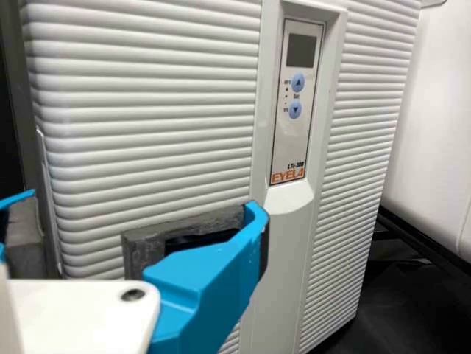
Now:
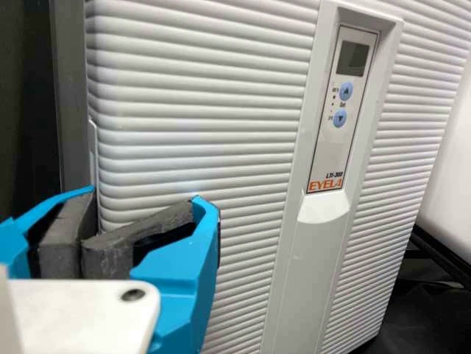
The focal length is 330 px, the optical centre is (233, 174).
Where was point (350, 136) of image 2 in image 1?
[307, 126]
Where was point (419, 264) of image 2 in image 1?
[389, 245]
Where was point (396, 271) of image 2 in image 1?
[366, 252]
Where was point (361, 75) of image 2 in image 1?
[311, 66]
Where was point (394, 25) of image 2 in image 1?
[339, 15]
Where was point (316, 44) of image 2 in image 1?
[263, 39]
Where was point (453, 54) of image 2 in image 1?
[400, 39]
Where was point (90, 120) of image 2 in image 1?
[37, 129]
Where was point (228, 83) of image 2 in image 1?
[177, 82]
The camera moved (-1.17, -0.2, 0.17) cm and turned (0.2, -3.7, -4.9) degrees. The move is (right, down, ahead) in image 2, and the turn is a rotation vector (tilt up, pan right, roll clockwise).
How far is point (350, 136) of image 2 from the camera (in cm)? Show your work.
Match in image 1: (307, 126)
Lens distortion: small
With the camera's turn undone = (307, 126) rotated by (-0.2, 3.7, 4.9) degrees = (334, 134)
Parallax in x = 334 - 350 = -16 px
Pixels from centre = 334 - 233 = 101 px
Depth = (focal length * move right - pixels from centre * move ahead) / parallax = (330 * (-1.17) - 101 * 0.17) / (-16) = (-386.1 - 17.17) / (-16) = -403.27 / (-16) = 25.2 cm
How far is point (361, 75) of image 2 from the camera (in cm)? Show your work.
Match in image 1: (311, 66)
Lens distortion: small
With the camera's turn undone = (311, 66) rotated by (-0.2, 3.7, 4.9) degrees = (343, 73)
Parallax in x = 343 - 361 = -18 px
Pixels from centre = 343 - 233 = 110 px
Depth = (focal length * move right - pixels from centre * move ahead) / parallax = (330 * (-1.17) - 110 * 0.17) / (-18) = (-386.1 - 18.7) / (-18) = -404.8 / (-18) = 22.5 cm
